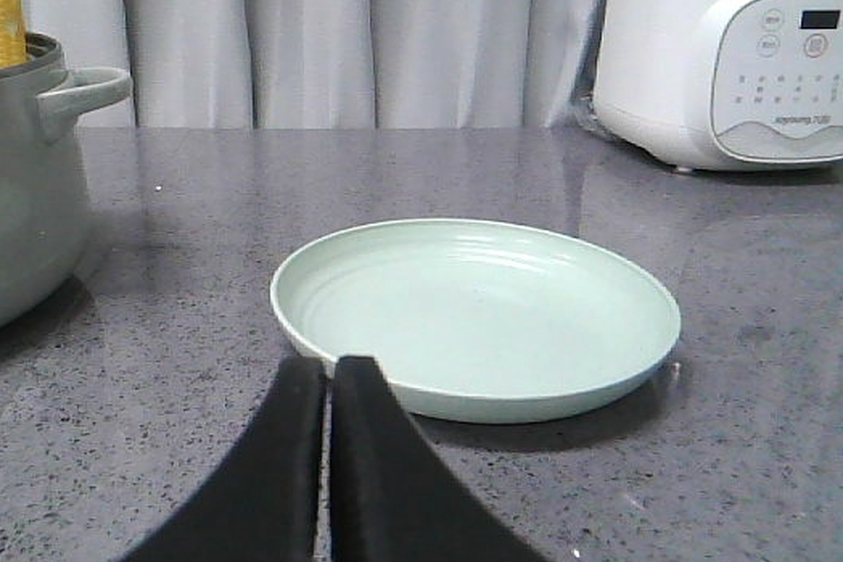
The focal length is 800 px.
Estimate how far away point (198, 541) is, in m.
0.071
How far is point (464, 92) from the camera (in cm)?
83.7
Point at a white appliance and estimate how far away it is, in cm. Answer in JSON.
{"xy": [723, 65], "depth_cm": 61.3}
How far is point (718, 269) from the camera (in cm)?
49.6
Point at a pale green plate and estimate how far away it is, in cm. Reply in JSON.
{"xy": [489, 321], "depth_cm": 41.4}
